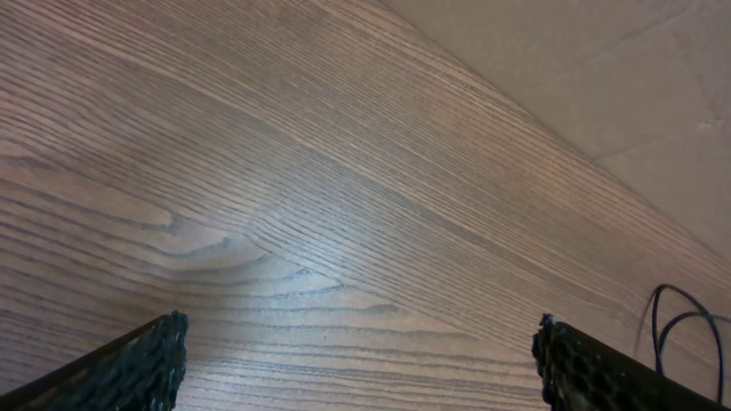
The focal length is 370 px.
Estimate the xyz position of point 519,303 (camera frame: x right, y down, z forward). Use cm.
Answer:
(15.5, 9.8, 37.5)

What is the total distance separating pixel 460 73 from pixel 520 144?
0.103 metres

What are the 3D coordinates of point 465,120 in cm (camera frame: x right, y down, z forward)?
(10.1, -8.7, 37.7)

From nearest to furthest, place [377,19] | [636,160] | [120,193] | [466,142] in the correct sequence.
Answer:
[120,193] < [377,19] < [466,142] < [636,160]

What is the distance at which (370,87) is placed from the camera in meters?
0.333

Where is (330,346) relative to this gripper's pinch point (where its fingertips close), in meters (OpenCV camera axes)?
(-0.026, 0.073, 0.188)

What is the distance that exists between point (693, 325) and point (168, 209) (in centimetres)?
67.1

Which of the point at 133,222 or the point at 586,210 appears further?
the point at 586,210

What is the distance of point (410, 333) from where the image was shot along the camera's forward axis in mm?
315

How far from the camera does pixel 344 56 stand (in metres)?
0.325

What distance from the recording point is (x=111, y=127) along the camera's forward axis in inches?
9.46

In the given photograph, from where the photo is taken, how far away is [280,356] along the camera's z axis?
0.872 feet

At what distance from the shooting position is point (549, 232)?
0.411 meters

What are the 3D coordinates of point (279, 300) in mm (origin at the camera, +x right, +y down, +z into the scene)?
(-64, 69, 271)

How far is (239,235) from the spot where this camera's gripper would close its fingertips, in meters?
0.193

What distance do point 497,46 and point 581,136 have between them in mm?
164

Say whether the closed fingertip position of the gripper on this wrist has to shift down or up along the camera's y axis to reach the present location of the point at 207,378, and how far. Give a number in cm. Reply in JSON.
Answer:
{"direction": "down", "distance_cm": 8.0}

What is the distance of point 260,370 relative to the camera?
25.9cm

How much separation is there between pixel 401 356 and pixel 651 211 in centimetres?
43.3

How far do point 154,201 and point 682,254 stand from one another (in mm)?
665

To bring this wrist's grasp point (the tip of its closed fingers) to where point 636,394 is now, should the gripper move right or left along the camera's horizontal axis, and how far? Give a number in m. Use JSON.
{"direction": "right", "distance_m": 0.049}

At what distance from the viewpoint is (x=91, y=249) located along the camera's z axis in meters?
0.226

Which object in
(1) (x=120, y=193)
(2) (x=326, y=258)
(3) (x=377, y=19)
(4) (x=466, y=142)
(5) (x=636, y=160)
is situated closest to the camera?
(1) (x=120, y=193)

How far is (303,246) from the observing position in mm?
285

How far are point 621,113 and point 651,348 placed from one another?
0.998ft

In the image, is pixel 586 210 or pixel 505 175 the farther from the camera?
pixel 586 210

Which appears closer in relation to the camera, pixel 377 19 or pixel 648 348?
pixel 377 19
